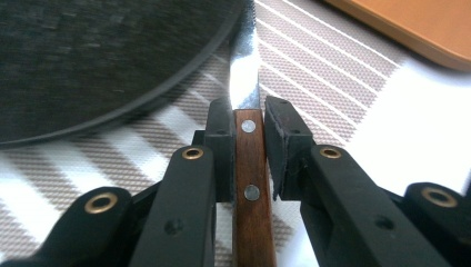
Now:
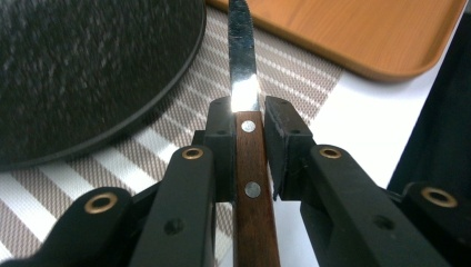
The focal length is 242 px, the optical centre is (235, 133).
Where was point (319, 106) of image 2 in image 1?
[376, 92]
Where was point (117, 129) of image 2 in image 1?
[141, 105]
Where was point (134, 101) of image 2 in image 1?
[162, 71]
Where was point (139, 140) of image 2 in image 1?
[163, 120]
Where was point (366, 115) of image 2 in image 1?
[434, 109]
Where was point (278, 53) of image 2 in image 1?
[329, 27]
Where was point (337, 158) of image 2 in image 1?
on the gripper
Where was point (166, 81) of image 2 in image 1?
[202, 48]
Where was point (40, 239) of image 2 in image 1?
[40, 236]
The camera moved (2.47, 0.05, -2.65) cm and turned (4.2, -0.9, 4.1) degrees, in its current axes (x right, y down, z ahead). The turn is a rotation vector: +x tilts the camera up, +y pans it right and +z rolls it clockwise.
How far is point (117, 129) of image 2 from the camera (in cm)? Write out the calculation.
Match in image 1: (141, 105)
Lens distortion: small
Without the rotation = (141, 105) rotated by (-4.2, 0.9, -4.1) degrees = (145, 130)
Shift in x = 145 - 117 = 28 px
Pixels from centre = 145 - 235 = -90 px
Depth = (focal length * move right - pixels from centre * move ahead) / shift = (242 * 2.47 - (-90) * (-2.65)) / 28 = (597.74 - 238.5) / 28 = 359.24 / 28 = 12.8 cm
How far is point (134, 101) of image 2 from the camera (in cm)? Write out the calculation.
Match in image 1: (162, 71)
Lens distortion: small
Without the rotation = (162, 71) rotated by (-4.2, 0.9, -4.1) degrees = (164, 95)
Shift in x = 164 - 134 = 30 px
Pixels from centre = 164 - 235 = -71 px
Depth = (focal length * move right - pixels from centre * move ahead) / shift = (242 * 2.47 - (-71) * (-2.65)) / 30 = (597.74 - 188.15) / 30 = 409.59 / 30 = 13.7 cm
